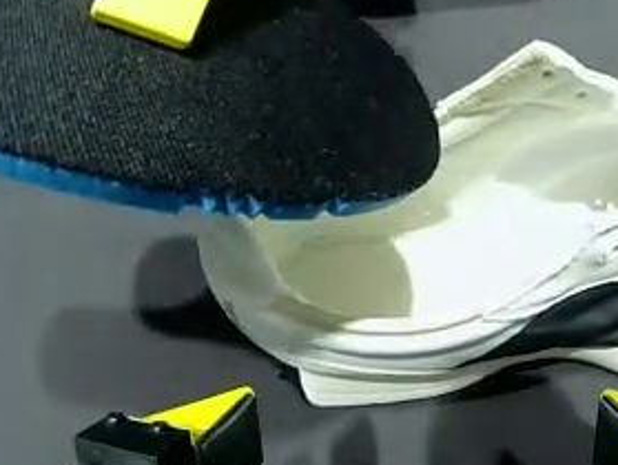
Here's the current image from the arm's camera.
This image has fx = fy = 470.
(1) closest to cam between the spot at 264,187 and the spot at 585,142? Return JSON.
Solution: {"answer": "spot at 264,187"}
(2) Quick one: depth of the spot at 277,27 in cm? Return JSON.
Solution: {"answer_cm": 10.2}
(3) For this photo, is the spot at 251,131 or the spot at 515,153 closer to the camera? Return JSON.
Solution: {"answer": "spot at 251,131"}
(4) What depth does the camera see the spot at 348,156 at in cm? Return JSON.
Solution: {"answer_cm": 9.0}
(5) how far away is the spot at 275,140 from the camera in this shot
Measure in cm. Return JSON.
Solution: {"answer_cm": 8.3}
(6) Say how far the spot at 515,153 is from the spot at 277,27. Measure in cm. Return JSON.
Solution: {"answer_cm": 10.0}
